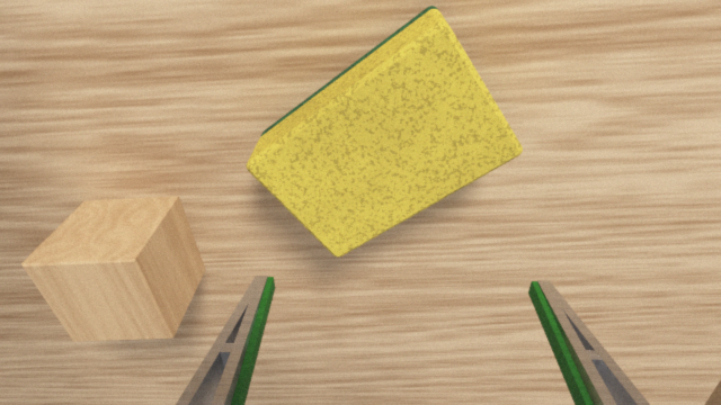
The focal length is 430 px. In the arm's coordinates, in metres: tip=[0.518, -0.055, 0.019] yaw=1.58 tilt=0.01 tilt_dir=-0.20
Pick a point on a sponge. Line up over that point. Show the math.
Sponge: at (385, 137)
Going straight down, the gripper lands at: (392, 171)
Offset right in the image ≈ -0.004 m
Offset up in the image ≈ 0.015 m
Image right, in the arm's axes = (cos(yaw), sin(yaw)) = (cos(1.58), sin(1.58)) = (-0.009, 1.000)
Image up, in the arm's axes = (-sin(yaw), cos(yaw)) = (-1.000, -0.009)
Move = offset right * image right + offset up * image up = -0.004 * (-0.009, 1.000) + 0.015 * (-1.000, -0.009) = (-0.015, -0.004) m
Goal = tip + move = (0.518, -0.055) + (-0.015, -0.004) = (0.503, -0.059) m
Distance to move = sqrt((-0.015)^2 + (-0.004)^2) = 0.016 m
Lined up to begin with (within 0.02 m)? 0.016 < 0.02, so yes
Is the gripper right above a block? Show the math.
Block: at (119, 269)
Going straight down, the gripper lands at: (392, 171)
Offset right in the image ≈ -0.118 m
Offset up in the image ≈ -0.041 m
Image right, in the arm's axes = (cos(yaw), sin(yaw)) = (cos(1.58), sin(1.58)) = (-0.009, 1.000)
Image up, in the arm's axes = (-sin(yaw), cos(yaw)) = (-1.000, -0.009)
Move = offset right * image right + offset up * image up = -0.118 * (-0.009, 1.000) + (-0.041) * (-1.000, -0.009) = (0.042, -0.118) m
Goal = tip + move = (0.518, -0.055) + (0.042, -0.118) = (0.560, -0.173) m
Distance to move = sqrt(0.042^2 + (-0.118)^2) = 0.125 m
Lined up (within 0.02 m)? 0.125 >= 0.02, so no
